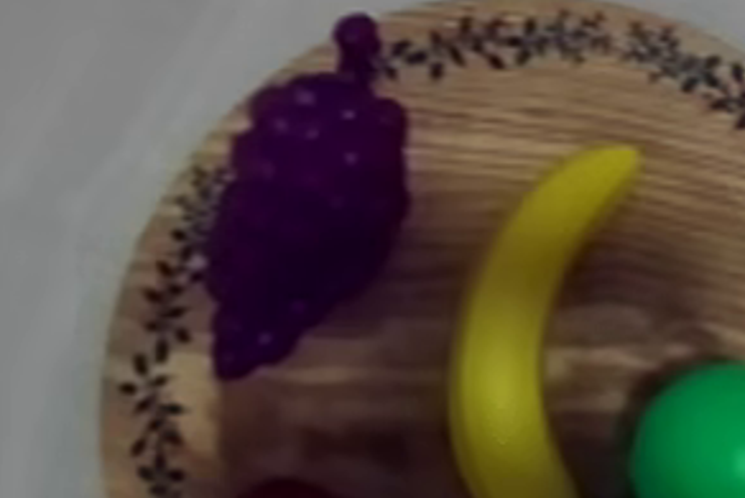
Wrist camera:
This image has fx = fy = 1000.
Scanning the photo from its left edge to its right, does the centre come after or before the yellow banana? -> before
If someone looked at this image through the back of the sheet, on which side of the green pear would they see the yellow banana, right or left? -> right
Seen from the camera, which direction should I sweep my arm to get from the green pear over to the purple grapes seen at (307, 197): right or left? -> left
If this picture were rotated 90 degrees clockwise, which of the purple grapes seen at (307, 197) or the green pear would be further left? -> the green pear
